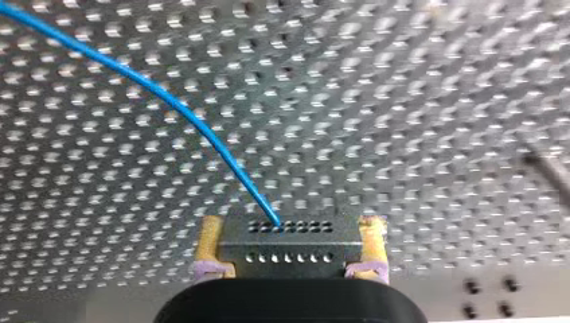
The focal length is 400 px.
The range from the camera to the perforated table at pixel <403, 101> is 24 cm.
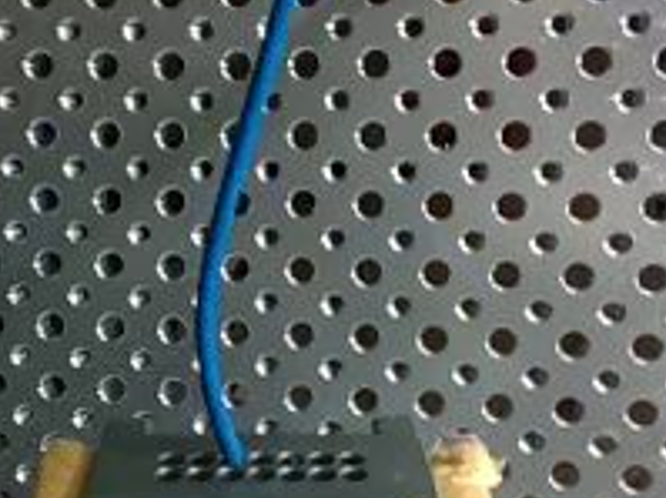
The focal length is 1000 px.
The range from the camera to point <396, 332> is 30 cm.
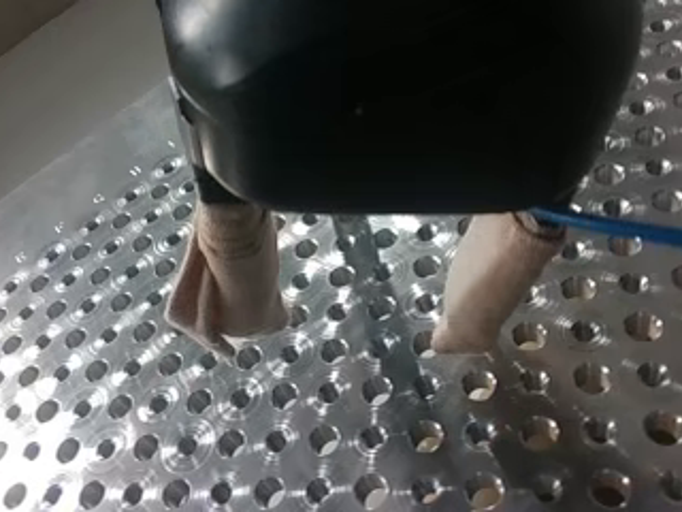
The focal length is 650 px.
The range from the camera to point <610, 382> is 16 cm.
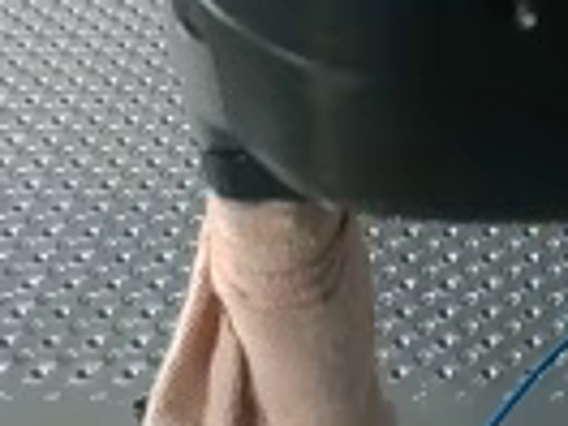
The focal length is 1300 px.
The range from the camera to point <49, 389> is 60 cm.
